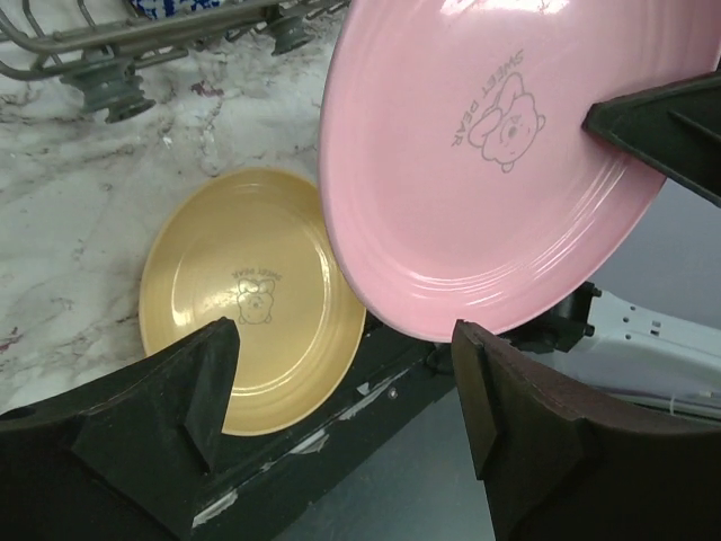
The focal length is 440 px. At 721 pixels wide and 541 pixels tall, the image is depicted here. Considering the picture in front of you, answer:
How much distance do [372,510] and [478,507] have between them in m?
0.24

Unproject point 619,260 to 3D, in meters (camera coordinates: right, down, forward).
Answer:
(0.438, -0.026, 0.753)

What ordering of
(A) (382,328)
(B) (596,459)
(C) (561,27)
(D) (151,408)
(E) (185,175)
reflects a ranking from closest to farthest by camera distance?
(B) (596,459)
(D) (151,408)
(C) (561,27)
(E) (185,175)
(A) (382,328)

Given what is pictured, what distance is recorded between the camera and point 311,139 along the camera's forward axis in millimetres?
391

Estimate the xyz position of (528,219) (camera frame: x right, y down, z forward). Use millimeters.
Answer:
(85, -29, 228)

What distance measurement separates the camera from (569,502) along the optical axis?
0.229 ft

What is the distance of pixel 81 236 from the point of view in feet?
0.87

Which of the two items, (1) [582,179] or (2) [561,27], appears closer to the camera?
(2) [561,27]

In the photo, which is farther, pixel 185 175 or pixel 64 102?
pixel 185 175

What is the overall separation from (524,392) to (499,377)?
16 millimetres

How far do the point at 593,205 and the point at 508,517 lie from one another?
0.615 feet

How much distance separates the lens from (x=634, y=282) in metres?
0.74

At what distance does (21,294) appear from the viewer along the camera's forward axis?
0.24 meters

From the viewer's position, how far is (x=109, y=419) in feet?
0.25

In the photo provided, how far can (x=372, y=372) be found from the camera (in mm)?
459

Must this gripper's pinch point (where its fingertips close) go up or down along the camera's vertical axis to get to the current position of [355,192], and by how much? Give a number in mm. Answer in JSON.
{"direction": "up", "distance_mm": 49}

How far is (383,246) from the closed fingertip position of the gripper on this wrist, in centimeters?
4.7

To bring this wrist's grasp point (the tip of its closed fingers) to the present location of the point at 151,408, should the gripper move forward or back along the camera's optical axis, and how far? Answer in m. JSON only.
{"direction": "back", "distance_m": 0.058}

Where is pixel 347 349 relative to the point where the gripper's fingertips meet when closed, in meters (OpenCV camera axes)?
(-0.008, 0.047, 0.246)

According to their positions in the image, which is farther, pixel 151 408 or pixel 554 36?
pixel 554 36

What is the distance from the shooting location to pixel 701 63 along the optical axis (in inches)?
7.87

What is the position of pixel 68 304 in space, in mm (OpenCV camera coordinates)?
(-176, 17, 260)

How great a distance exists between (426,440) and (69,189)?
0.44m

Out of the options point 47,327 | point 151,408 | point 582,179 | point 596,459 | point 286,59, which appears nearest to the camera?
point 596,459

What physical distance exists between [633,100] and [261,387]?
306mm

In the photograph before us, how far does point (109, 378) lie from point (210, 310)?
236 millimetres

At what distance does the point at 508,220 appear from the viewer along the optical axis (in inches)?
8.72
